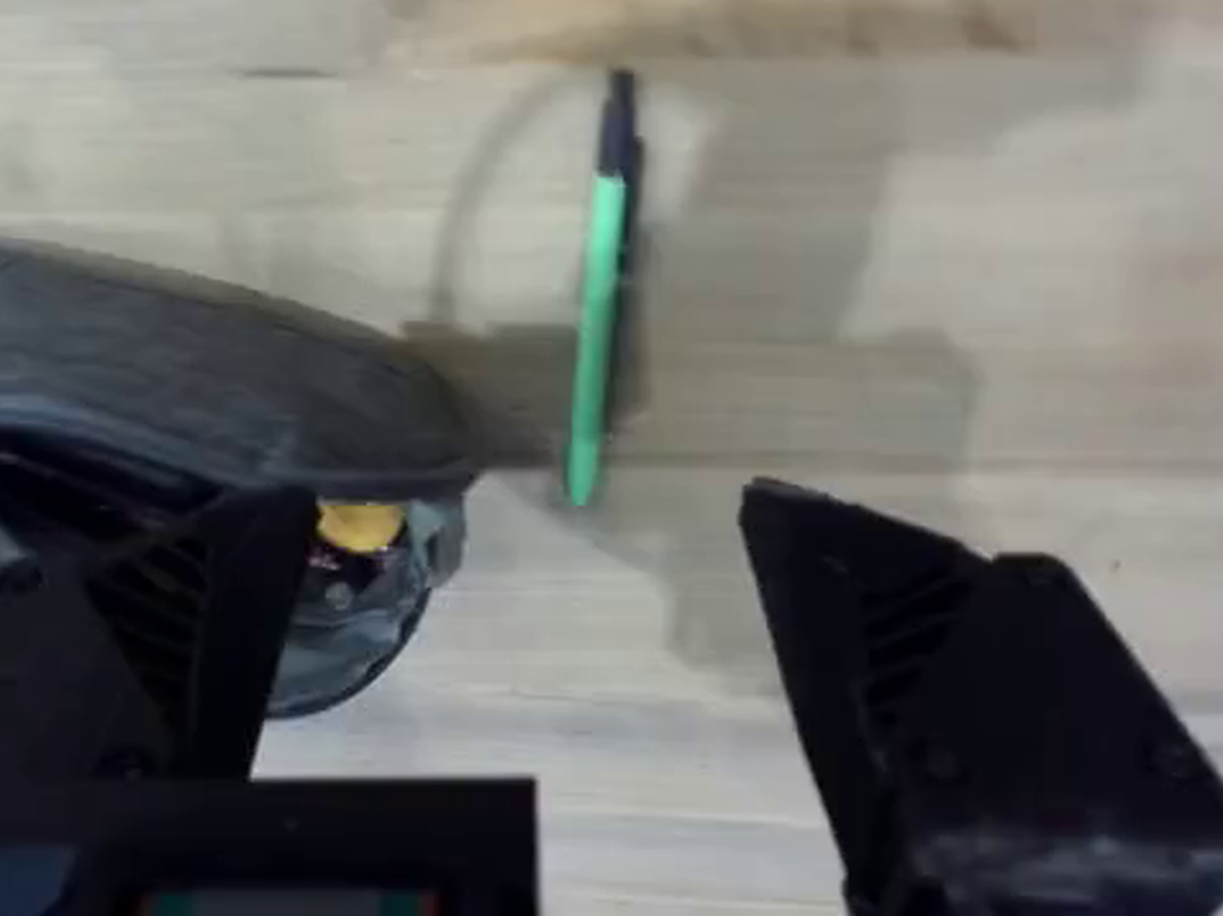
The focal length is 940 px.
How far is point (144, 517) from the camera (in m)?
0.319
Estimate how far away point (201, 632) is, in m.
0.165
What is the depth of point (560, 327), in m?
0.323
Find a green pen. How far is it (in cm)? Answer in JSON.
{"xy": [616, 157], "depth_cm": 30.0}
